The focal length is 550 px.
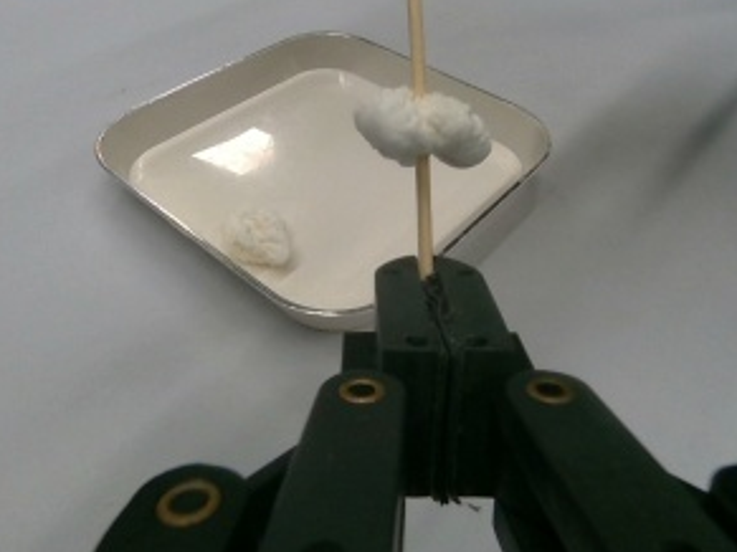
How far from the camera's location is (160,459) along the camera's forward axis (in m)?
0.152

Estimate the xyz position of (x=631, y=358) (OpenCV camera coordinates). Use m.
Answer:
(0.087, 0.027, 0.182)

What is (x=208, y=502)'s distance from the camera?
0.057m

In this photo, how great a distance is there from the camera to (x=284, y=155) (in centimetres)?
24.3

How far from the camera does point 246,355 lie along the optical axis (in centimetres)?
17.6

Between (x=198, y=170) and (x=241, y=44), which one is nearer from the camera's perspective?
(x=198, y=170)

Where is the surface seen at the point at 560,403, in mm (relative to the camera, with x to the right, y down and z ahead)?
(24, 16, 68)

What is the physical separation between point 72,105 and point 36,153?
0.039m

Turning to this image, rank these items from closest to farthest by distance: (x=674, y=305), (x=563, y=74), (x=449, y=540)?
(x=449, y=540)
(x=674, y=305)
(x=563, y=74)

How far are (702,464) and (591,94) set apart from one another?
0.204 m

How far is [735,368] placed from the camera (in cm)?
18.0

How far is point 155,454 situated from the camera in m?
0.153

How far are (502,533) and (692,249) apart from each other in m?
0.184

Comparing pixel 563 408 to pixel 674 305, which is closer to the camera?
pixel 563 408

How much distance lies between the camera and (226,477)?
6.1cm

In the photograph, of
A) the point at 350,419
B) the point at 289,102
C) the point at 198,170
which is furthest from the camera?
the point at 289,102

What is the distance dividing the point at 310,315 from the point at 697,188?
0.188 metres

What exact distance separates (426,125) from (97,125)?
0.213m

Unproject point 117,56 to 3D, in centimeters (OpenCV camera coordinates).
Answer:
(-13.8, -12.1, 29.8)

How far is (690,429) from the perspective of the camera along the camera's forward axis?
165 millimetres

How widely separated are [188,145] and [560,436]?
0.222 m

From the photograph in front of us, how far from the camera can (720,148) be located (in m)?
0.265

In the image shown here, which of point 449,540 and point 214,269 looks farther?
point 214,269
